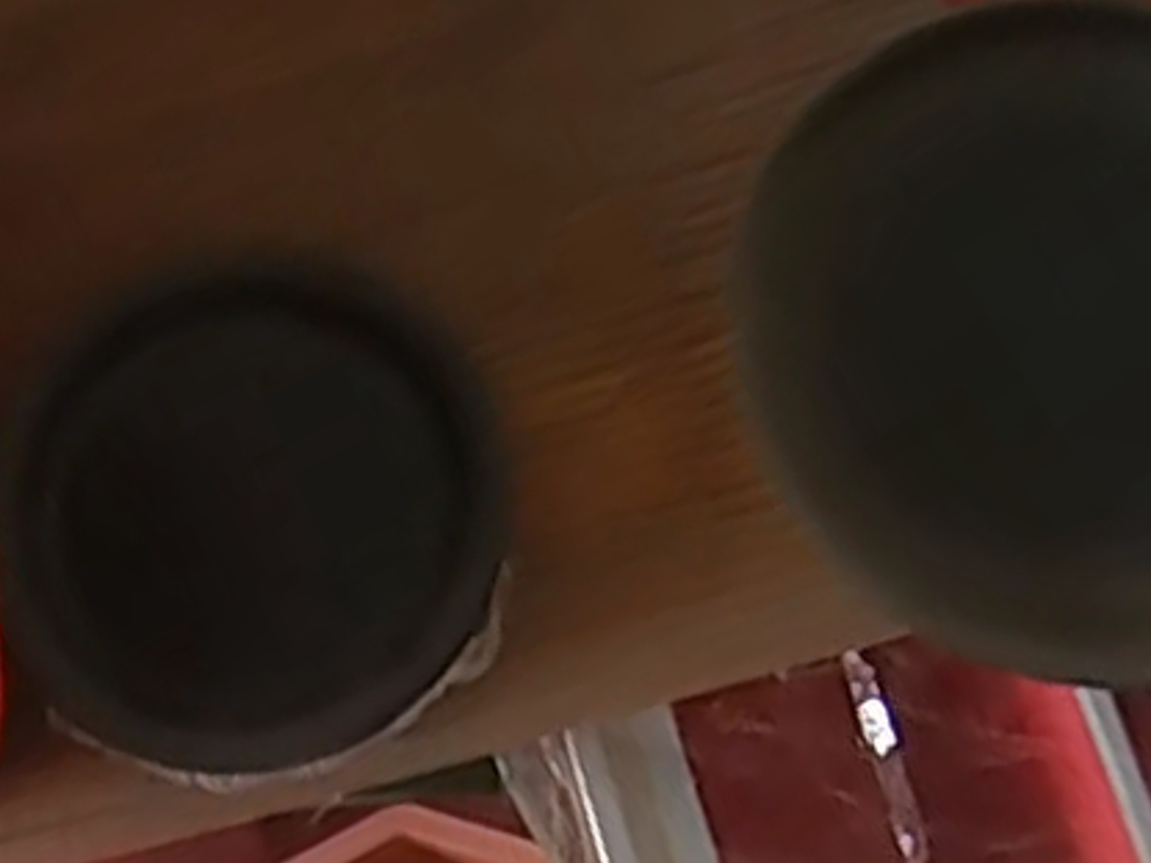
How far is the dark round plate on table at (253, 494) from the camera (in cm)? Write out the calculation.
Opposite edges: (237, 267), (237, 789)
Actual size ~ 22.5 cm
Size in the image = 789 - 267 = 522 px
Focal length ~ 1620 px
Depth = focal length * actual size / size in the image = 1620 * 22.5 / 522 = 69.8 cm
